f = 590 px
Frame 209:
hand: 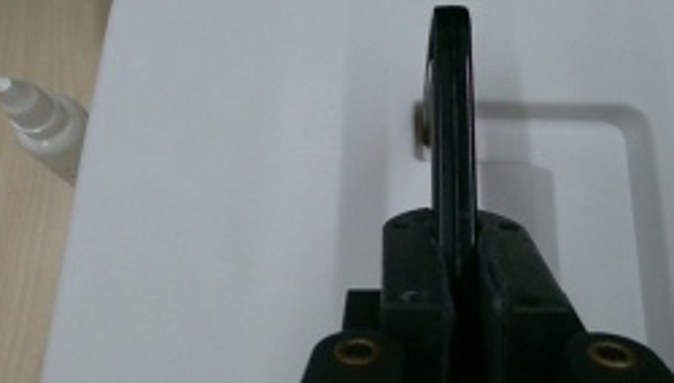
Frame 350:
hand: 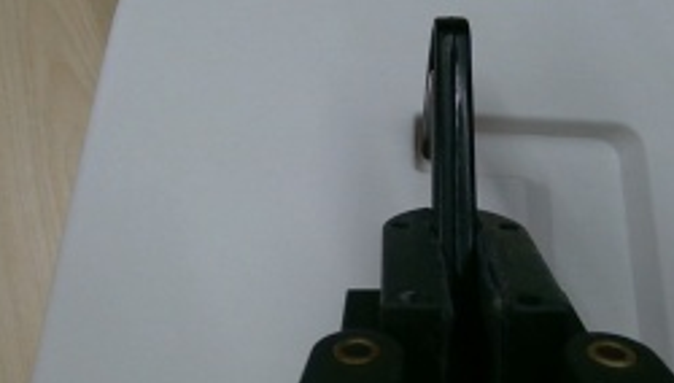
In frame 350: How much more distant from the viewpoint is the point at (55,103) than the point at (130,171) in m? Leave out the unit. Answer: 0.129
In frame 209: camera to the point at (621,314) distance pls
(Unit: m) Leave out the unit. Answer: 0.123
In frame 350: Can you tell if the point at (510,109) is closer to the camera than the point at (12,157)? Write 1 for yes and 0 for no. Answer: 1
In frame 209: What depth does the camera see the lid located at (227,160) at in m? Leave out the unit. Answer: 0.139
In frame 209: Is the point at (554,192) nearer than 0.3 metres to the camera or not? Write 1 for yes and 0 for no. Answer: 1
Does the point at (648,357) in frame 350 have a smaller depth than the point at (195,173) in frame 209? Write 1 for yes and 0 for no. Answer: 1
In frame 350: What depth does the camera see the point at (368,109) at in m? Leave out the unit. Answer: 0.148
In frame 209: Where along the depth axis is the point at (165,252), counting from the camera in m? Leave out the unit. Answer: 0.128
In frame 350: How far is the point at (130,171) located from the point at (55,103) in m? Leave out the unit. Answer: 0.152
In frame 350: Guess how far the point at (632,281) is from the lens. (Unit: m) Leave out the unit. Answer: 0.127
